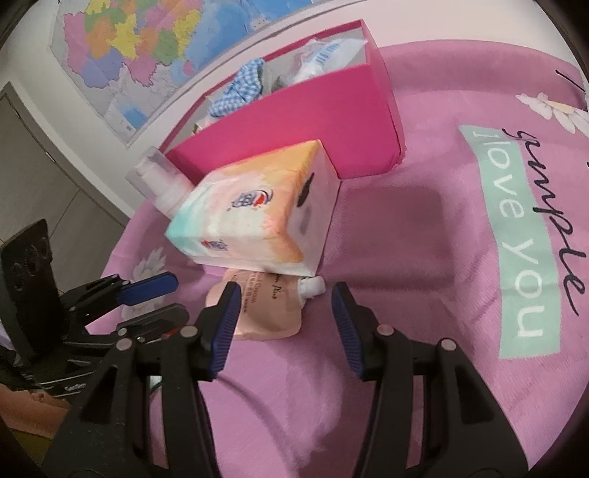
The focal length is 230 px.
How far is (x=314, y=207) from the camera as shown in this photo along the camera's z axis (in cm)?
13.8

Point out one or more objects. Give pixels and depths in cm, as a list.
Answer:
- pink pouch [257,309]: 13.3 cm
- tissue pack [254,213]: 12.5 cm
- box [331,121]: 13.7 cm

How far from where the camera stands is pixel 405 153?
164mm

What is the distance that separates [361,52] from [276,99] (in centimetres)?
7.2

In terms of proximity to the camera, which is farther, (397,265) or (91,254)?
(91,254)

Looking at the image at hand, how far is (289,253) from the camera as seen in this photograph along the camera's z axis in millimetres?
121

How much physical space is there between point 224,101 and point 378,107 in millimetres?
130

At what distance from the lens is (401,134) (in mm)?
154

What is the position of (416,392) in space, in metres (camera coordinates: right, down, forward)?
(0.063, 0.078, 0.074)

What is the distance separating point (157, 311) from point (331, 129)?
0.170 m

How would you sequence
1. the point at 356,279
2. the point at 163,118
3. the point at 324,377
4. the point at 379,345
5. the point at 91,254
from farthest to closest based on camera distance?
the point at 91,254 → the point at 163,118 → the point at 356,279 → the point at 324,377 → the point at 379,345

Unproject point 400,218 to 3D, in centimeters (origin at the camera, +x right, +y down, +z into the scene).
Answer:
(7.5, -0.8, 13.6)

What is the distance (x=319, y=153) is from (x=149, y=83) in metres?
0.515

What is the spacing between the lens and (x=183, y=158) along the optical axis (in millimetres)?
210

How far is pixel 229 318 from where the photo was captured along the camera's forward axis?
9.1 centimetres

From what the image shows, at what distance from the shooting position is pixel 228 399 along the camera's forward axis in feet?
0.380

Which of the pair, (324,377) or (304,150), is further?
(304,150)

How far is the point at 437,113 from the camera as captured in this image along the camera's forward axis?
170mm
